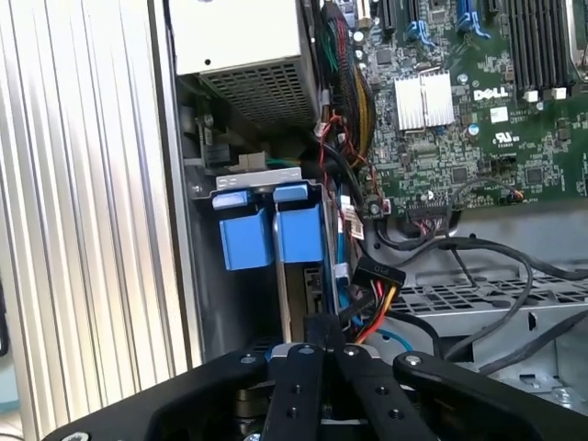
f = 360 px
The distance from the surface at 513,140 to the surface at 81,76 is 0.416 m.
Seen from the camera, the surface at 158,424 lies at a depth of 0.083 m.
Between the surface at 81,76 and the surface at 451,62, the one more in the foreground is the surface at 451,62.
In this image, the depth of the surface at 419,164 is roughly 0.306 m.
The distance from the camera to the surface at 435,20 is 0.300 m.
